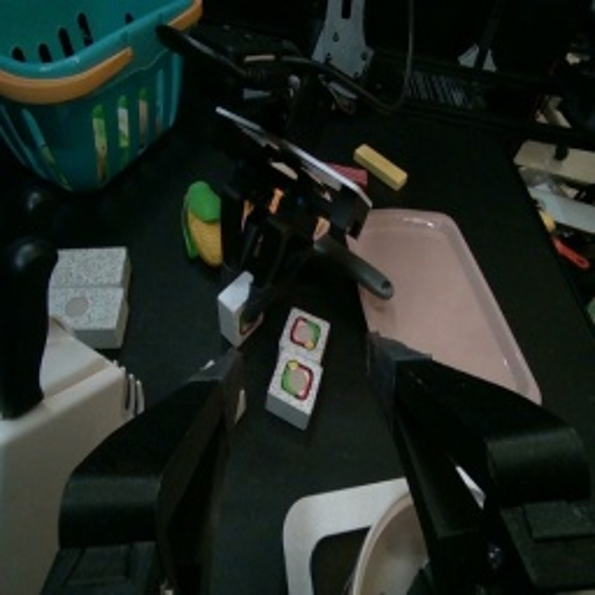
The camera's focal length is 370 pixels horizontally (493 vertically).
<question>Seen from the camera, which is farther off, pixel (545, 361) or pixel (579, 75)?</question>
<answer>Pixel (579, 75).</answer>
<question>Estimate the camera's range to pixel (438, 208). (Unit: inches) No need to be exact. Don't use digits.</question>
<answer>Eighteen inches.</answer>
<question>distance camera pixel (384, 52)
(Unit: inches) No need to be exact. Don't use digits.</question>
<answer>Twenty-seven inches.</answer>
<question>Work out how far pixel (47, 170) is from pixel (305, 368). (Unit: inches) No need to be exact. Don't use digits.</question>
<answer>Twelve inches.</answer>
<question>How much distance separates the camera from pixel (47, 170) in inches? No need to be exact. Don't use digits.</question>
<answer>Fifteen inches.</answer>
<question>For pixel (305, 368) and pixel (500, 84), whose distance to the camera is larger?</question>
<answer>Pixel (500, 84).</answer>
